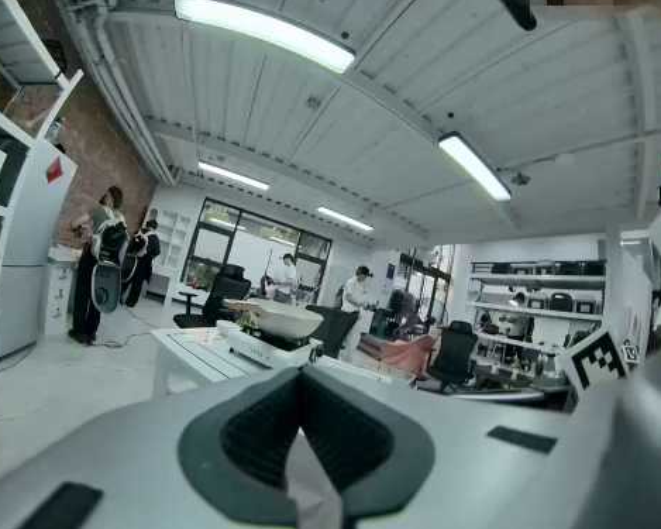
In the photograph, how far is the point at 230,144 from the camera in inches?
107.03

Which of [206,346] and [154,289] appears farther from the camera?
[154,289]

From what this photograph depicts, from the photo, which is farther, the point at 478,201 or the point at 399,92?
the point at 478,201

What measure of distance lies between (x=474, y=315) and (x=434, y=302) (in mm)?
1300

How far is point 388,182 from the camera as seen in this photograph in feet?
10.178

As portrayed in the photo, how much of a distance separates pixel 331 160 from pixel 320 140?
0.420 meters

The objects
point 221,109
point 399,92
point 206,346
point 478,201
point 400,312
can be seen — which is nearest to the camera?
point 206,346

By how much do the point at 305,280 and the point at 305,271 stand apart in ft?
0.596

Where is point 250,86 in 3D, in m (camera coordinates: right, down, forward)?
(-0.758, -1.840, 1.709)

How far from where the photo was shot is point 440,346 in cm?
285.0

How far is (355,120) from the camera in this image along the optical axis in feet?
6.660

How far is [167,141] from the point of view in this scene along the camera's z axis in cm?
269.4

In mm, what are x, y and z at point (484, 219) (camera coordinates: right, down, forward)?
(2608, -751, 3262)

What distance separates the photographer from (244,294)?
7.181 feet

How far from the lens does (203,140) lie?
252.2 cm

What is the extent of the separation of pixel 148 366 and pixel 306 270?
3.416 metres

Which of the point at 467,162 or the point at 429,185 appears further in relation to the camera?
the point at 429,185

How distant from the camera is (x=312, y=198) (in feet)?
13.574

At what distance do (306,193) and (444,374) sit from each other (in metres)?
3.733

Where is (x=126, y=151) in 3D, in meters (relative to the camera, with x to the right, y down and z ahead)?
(-2.927, -1.710, 2.056)

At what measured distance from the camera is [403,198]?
134.86 inches

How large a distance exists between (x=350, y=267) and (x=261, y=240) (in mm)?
2015

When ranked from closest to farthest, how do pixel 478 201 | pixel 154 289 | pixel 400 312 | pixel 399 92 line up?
pixel 399 92 < pixel 478 201 < pixel 154 289 < pixel 400 312
